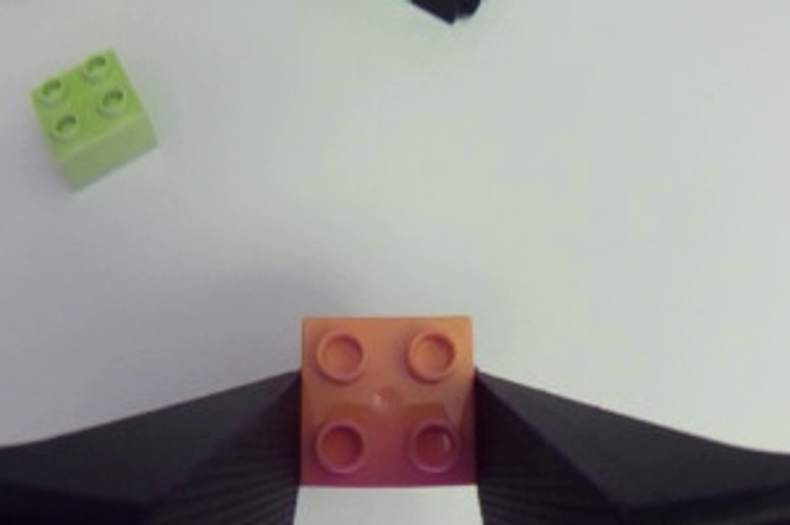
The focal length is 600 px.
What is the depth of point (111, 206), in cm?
17.0
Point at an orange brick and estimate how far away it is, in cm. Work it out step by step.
Pixel: (387, 431)
Opposite edges: (387, 318), (387, 486)
Apparent span = 486 - 318 = 168 px
True span ≈ 3.2 cm
Distance from the camera = focal length × true span / apparent span = 600 × 3.2 / 168 = 11.4 cm
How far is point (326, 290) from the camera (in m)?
0.171
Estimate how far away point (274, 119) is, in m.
0.191
